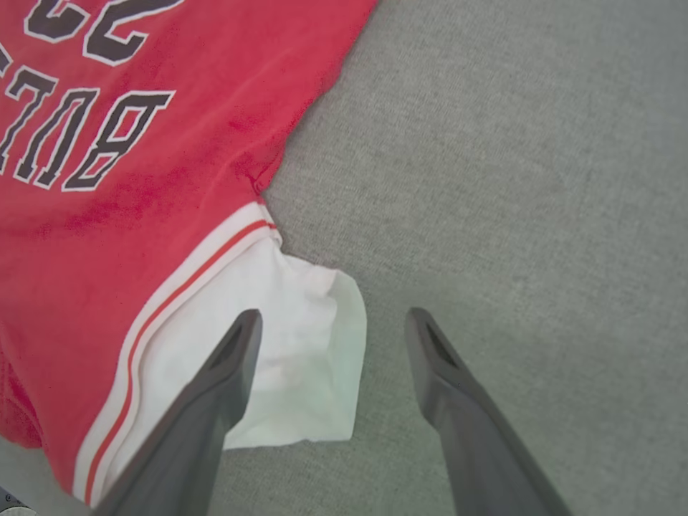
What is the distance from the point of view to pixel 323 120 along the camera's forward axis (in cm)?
18.1

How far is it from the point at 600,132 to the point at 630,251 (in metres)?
0.06

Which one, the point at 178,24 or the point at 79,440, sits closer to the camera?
the point at 79,440

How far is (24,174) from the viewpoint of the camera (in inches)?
7.35

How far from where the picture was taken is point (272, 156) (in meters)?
0.18

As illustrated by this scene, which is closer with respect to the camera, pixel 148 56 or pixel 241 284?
pixel 241 284

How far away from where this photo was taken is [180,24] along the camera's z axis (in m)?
0.19

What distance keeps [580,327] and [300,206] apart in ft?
0.46

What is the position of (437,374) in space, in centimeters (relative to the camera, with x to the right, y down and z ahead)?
(2.1, 2.7, 8.3)

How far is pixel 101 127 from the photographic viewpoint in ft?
0.61

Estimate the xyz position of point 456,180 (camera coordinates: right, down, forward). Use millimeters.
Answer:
(54, -37, 175)

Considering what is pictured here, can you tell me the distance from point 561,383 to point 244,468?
5.89 inches

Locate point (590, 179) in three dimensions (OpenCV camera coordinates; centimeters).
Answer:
(11.9, -3.8, 17.6)

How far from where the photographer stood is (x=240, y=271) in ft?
0.53

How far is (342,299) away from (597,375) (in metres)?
0.12

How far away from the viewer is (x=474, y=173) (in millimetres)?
176

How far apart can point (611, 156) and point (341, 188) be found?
134mm

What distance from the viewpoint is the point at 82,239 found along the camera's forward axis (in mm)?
176

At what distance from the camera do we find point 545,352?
16.4 cm

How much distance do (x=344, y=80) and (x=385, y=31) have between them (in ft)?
0.12
